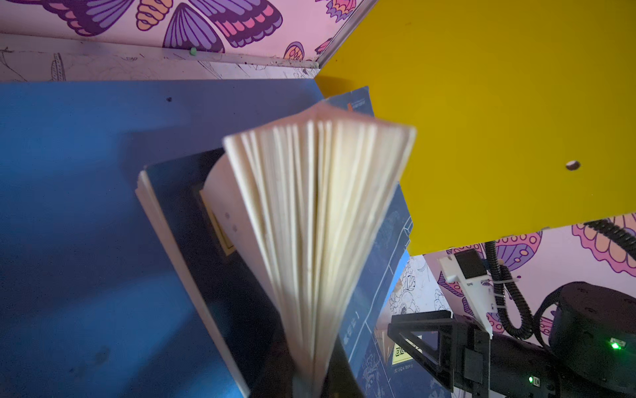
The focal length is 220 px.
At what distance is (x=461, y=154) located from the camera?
0.17 metres

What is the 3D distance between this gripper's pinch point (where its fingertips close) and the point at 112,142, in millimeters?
114

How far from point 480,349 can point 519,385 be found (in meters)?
0.04

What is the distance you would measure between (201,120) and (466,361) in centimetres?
32.6

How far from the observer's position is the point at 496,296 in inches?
10.46

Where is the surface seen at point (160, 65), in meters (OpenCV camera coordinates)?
(-0.188, -0.156, 0.289)

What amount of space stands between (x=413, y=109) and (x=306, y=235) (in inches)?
6.49

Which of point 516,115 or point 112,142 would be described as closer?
point 112,142

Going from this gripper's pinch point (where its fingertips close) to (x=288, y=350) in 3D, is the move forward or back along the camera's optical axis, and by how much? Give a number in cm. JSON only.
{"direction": "back", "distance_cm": 2.5}

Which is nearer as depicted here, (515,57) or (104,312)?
(104,312)

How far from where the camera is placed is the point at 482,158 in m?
0.16

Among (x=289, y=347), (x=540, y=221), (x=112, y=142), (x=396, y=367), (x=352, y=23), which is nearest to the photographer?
(x=289, y=347)

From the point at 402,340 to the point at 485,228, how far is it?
0.18 metres

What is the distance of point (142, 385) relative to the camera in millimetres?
83

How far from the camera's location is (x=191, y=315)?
0.10 m

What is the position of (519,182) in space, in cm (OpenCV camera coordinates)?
(14.8, -0.8, 15.4)

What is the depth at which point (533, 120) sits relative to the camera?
0.459ft

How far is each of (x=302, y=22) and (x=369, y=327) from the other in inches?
19.14

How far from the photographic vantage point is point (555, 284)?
17.58 inches

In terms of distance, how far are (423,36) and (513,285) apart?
0.27 meters

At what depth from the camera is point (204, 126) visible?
0.13 meters

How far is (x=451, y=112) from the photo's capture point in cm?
16.6

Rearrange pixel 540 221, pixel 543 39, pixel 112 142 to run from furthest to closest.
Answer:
1. pixel 540 221
2. pixel 543 39
3. pixel 112 142

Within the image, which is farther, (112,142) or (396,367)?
(396,367)

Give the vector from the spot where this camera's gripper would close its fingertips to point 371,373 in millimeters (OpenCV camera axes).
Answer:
(92, 181, 215)

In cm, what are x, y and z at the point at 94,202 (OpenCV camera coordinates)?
(-8.6, 0.3, 9.1)

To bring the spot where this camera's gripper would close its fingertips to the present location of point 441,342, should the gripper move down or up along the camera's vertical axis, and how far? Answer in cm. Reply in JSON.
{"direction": "down", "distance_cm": 10.9}
